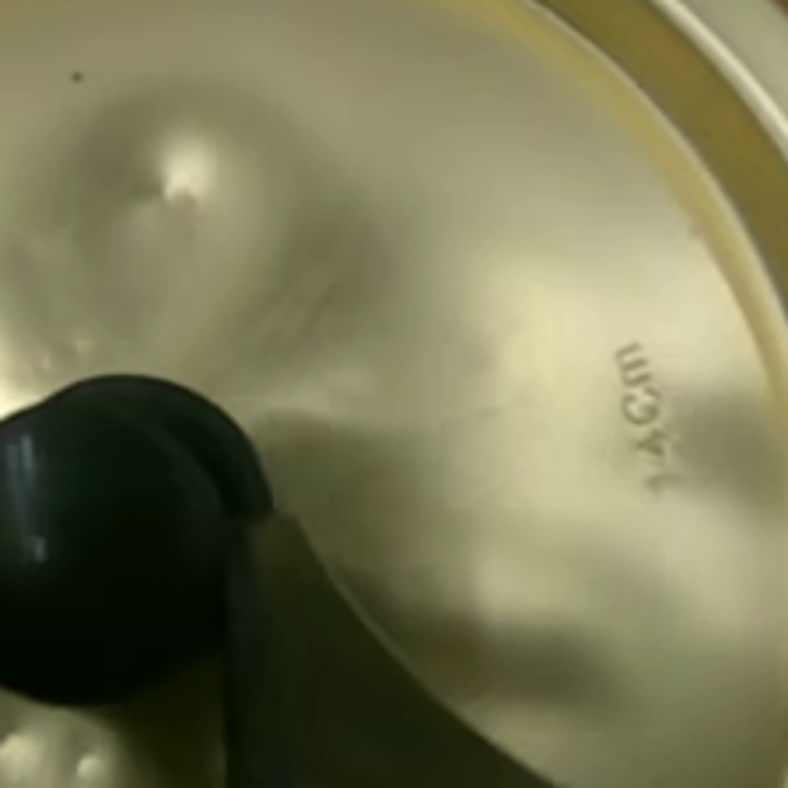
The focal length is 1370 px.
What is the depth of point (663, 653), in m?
0.14
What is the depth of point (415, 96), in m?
0.15
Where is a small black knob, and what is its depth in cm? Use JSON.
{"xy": [82, 516], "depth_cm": 11.6}
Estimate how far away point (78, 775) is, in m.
0.14
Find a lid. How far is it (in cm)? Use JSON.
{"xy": [281, 61], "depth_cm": 15.4}
